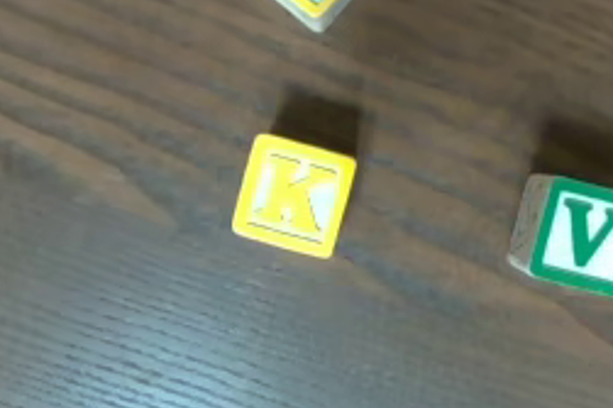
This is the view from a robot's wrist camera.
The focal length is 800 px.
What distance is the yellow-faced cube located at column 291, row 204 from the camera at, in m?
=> 0.228
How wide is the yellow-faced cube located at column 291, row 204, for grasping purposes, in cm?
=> 3.0
